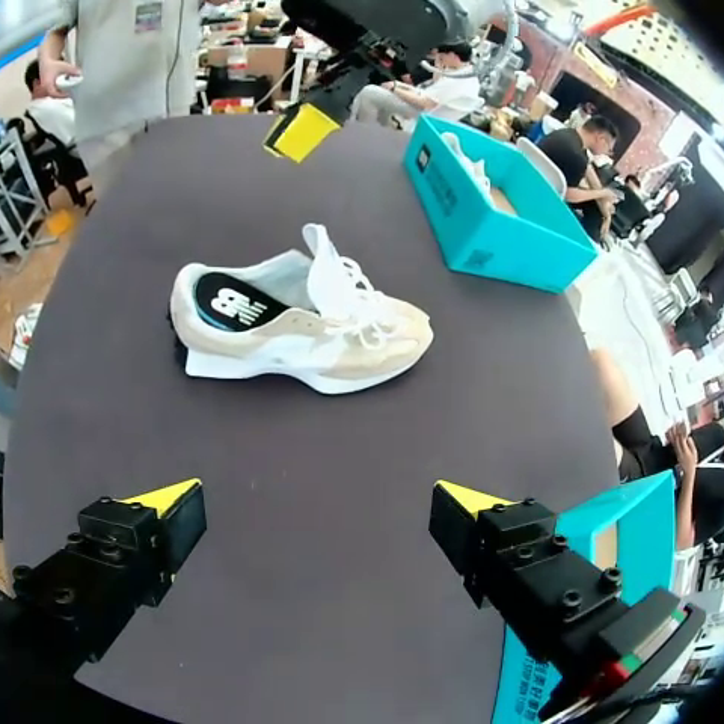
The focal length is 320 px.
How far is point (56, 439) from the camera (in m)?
0.277
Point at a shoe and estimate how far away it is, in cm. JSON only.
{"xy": [312, 341], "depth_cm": 28.8}
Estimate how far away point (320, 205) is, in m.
0.491
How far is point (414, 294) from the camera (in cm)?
43.7
